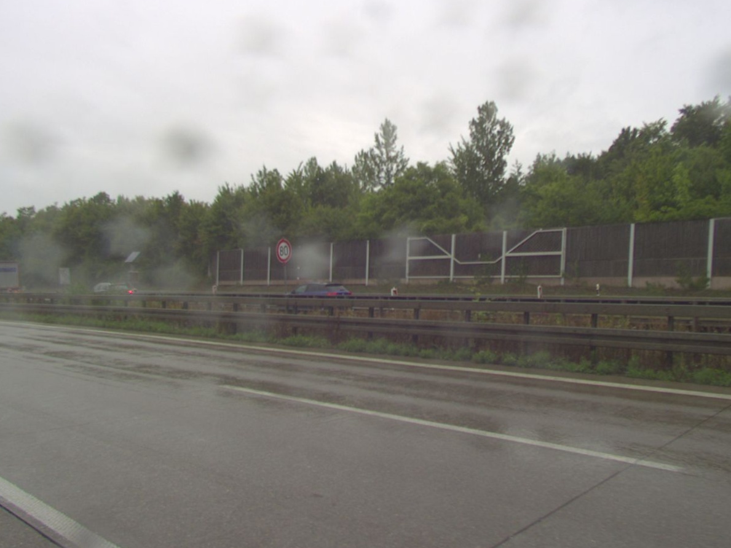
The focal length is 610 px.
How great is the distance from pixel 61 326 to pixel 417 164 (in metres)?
33.0

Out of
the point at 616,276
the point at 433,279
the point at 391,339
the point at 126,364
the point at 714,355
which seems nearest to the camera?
the point at 714,355

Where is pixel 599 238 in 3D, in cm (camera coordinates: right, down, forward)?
(1352, -201, 3544)

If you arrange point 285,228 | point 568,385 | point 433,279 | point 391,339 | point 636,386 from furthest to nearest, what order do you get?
point 285,228, point 433,279, point 391,339, point 568,385, point 636,386

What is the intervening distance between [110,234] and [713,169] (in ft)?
221

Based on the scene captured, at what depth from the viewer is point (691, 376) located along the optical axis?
9228mm

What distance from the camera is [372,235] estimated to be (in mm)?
48244

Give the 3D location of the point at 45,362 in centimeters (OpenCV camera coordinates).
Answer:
(-610, 165, 1169)

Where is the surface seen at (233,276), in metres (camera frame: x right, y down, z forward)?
(-12.66, 0.24, 59.13)

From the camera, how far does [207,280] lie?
62.8 m

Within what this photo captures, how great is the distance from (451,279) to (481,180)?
21658 millimetres

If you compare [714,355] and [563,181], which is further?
[563,181]

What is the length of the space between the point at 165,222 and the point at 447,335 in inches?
2544

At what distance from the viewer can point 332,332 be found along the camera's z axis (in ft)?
47.5

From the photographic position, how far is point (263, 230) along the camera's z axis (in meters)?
56.1

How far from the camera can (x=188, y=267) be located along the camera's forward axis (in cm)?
6795

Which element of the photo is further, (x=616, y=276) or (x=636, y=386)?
(x=616, y=276)

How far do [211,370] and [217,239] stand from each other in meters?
52.6

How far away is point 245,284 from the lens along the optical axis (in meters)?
58.0

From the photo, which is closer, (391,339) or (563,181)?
(391,339)

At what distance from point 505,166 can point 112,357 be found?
55798 mm

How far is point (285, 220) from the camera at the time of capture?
54.5m

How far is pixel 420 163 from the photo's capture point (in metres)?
50.1
